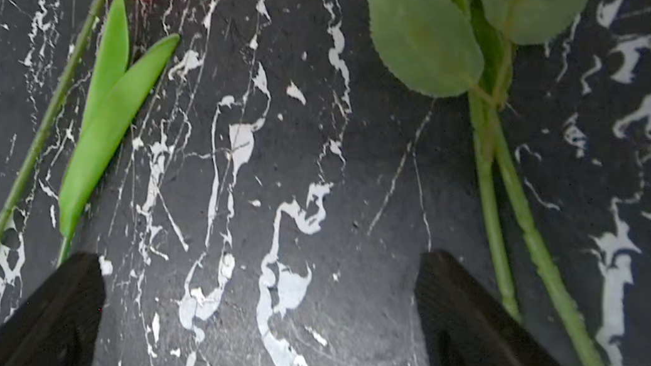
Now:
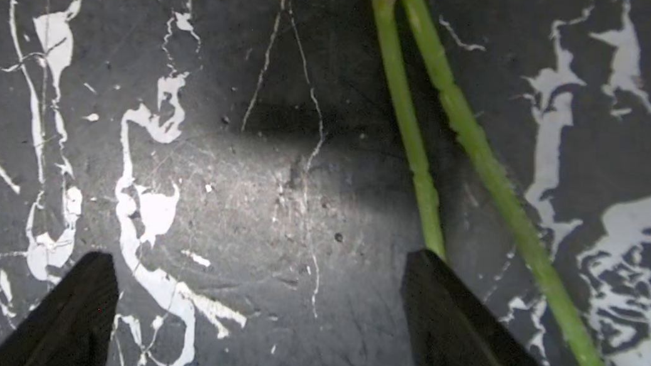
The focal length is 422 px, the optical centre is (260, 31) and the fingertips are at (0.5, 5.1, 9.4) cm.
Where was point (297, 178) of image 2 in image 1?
[406, 282]
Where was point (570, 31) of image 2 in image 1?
[626, 207]
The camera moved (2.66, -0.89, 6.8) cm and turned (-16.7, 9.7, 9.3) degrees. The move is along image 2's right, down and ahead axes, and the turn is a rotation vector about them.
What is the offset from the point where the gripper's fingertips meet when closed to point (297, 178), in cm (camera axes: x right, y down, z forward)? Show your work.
In image 1: (406, 282)
Lens distortion: small, but non-square pixels can throw off triangulation
Depth by eye ≈ 12.5 cm
Right of the camera ≈ 1.1 cm
Down from the camera ≈ 4.1 cm
From the fingertips = (right, down, depth) − fingertips = (1.1, 4.1, 12.5) − (0.5, 5.1, 9.4) = (0.6, -1.0, 3.1) cm
Is that point where the fingertips would close? no
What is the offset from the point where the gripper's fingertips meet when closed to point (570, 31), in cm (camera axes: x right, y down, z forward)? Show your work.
In image 1: (626, 207)
Lens distortion: small
Without the rotation = (626, 207) rotated by (16.7, -9.7, -9.3) degrees = (512, 18)
Parallax in x = 512 − 570 = -58 px
Pixels from centre = 512 − 260 = 252 px
Depth = (focal length × move right − pixels from centre × move ahead) ÷ parallax = (422 × 2.66 − 252 × 6.8) ÷ (-58) = (1122.52 − 1713.6) ÷ (-58) = -591.08 ÷ (-58) = 10.2 cm
Right of the camera = (x − centre x) × depth ÷ focal length = (570 − 260) × 10.2 ÷ 422 = 7.5 cm
Down from the camera = (y − centre y) × depth ÷ focal length = (31 − 31) × 10.2 ÷ 422 = 0.0 cm
From the fingertips = (right, down, depth) − fingertips = (7.5, 0.0, 10.2) − (0.5, 5.1, 9.4) = (7.0, -5.1, 0.8) cm
Is that point where the fingertips would close? no
